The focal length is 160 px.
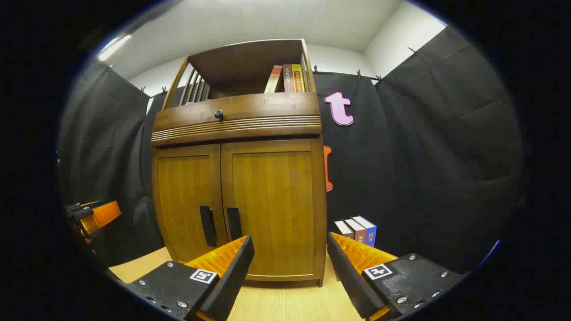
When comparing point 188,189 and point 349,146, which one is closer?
point 188,189

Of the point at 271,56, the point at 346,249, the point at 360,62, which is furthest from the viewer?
the point at 360,62

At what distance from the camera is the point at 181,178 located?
0.414 metres

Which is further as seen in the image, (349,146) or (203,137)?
(349,146)

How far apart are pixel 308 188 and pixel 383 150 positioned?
2.715ft

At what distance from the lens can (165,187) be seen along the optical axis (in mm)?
405

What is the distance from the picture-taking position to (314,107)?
43.5cm

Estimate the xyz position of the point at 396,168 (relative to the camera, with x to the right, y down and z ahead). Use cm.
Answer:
(78.6, 6.0, 91.6)

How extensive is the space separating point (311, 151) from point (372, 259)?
0.361 meters

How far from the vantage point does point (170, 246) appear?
37.9 centimetres

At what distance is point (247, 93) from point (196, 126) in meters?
0.578

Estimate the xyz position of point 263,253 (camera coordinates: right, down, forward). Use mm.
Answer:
(-64, 315, 391)

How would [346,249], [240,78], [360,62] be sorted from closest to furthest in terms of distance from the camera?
[346,249]
[240,78]
[360,62]

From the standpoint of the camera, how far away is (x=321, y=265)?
376 millimetres

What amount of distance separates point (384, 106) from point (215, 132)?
1223 millimetres

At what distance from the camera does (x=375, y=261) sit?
0.076 m

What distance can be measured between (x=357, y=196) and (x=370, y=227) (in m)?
0.522

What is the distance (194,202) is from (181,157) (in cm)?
16.8

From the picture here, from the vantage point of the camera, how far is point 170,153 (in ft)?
1.382

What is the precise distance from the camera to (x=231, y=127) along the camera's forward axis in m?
0.423

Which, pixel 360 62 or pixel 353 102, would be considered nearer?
pixel 353 102

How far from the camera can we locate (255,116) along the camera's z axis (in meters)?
0.428

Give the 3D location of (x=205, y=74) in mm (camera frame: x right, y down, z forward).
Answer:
(-482, -591, 727)
